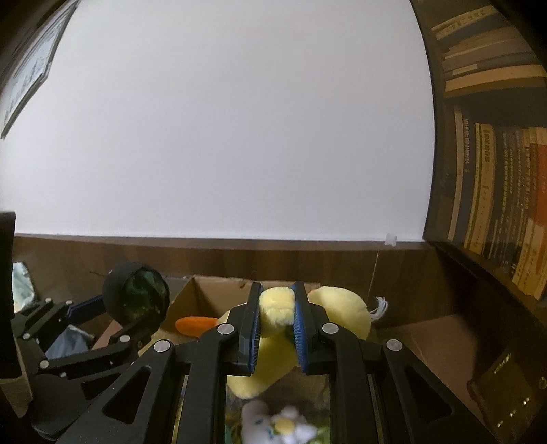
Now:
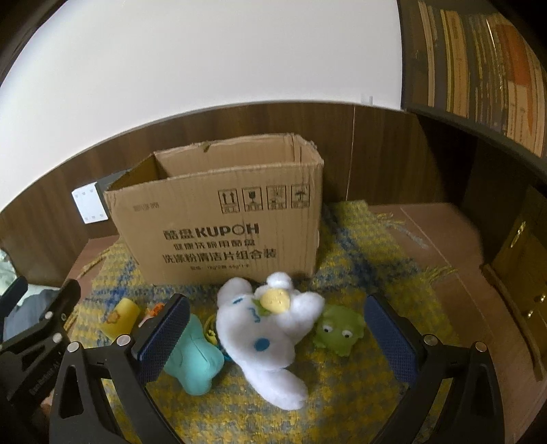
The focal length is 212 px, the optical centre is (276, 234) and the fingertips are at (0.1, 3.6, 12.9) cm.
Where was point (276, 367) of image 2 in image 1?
out of view
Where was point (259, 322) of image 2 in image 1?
[272, 439]
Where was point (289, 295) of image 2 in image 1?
[294, 423]
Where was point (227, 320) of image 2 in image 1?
[250, 437]
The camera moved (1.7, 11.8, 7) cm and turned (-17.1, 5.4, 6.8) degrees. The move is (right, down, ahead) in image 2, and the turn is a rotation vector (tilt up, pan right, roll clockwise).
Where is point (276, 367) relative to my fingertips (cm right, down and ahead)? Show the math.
Same point in image 1: out of view, so can't triangulate
Depth: about 13.8 cm
Right of the camera: about 0.0 cm
Down from the camera: about 10.1 cm
Offset = (right, down, depth) - fingertips = (0.0, 10.1, 13.8) - (0.1, 3.6, 12.9) = (-0.1, 6.5, 0.9) cm
Between the fingers? no
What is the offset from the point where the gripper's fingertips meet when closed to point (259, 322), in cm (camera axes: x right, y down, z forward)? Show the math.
Same point in image 1: (272, 439)
Lens distortion: too large to triangulate
Depth: about 15.6 cm
Right of the camera: about -1.3 cm
Down from the camera: about 7.0 cm
Offset = (right, down, depth) - fingertips = (-1.3, 7.0, 15.6) - (0.1, 3.6, 12.9) = (-1.4, 3.4, 2.7) cm
Between the fingers? no
